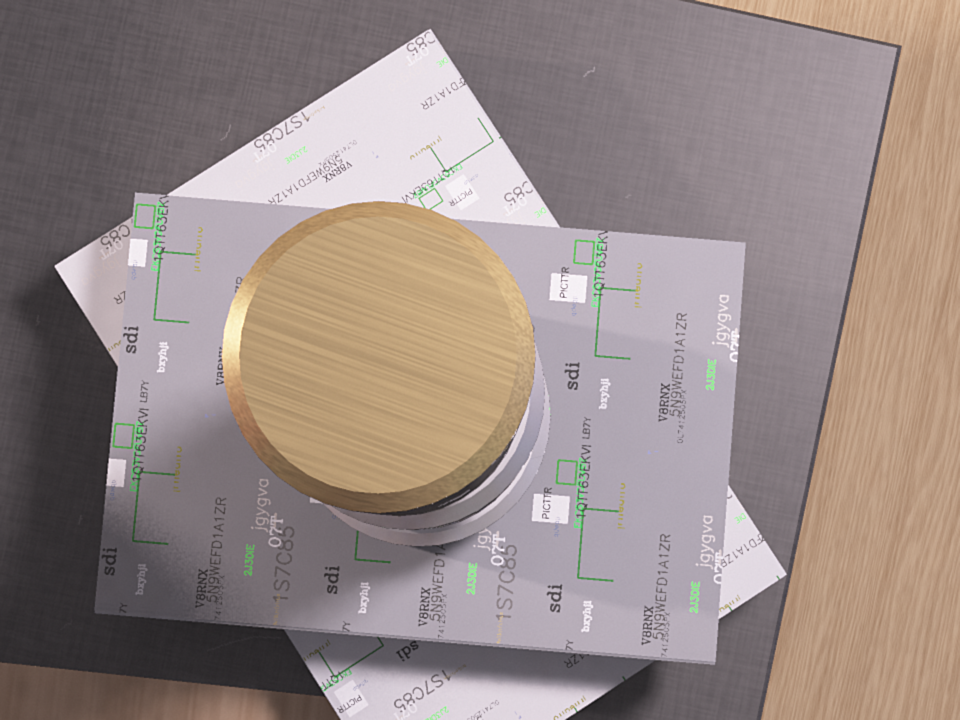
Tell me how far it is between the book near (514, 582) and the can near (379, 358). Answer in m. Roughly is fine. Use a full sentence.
Measured in 3D, the distance from the book near (514, 582) to the can near (379, 358) is 0.27 m.

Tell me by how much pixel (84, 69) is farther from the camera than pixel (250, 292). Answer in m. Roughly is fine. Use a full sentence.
Behind pixel (250, 292), at a greater camera distance, sits pixel (84, 69), by 0.33 m.

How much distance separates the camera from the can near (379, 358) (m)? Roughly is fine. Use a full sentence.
Relative to the camera, the can near (379, 358) sits at a depth of 0.42 m.

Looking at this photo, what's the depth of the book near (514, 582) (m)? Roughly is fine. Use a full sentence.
Looking through the camera, the book near (514, 582) is about 0.68 m away.

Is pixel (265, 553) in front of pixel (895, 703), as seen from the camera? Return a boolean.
True

